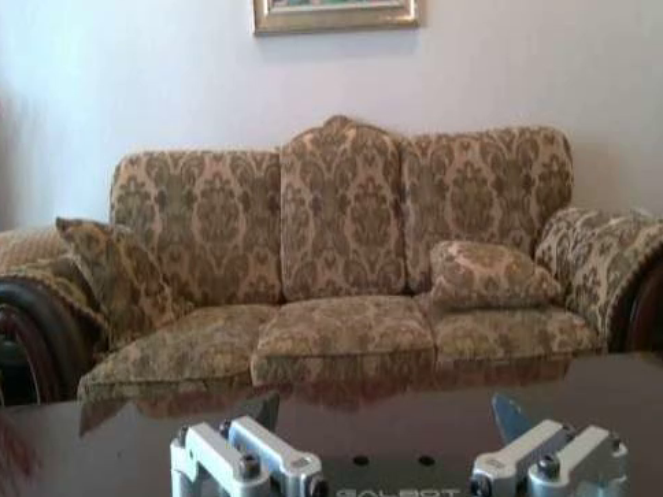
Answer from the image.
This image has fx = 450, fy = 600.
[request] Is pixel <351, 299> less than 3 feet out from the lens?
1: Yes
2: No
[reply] 2
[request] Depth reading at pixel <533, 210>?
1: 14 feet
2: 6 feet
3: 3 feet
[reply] 2
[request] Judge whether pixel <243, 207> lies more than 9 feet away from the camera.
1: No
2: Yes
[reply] 1
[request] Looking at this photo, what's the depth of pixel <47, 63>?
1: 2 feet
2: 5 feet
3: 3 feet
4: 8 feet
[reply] 4
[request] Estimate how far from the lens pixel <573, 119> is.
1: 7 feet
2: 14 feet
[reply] 1
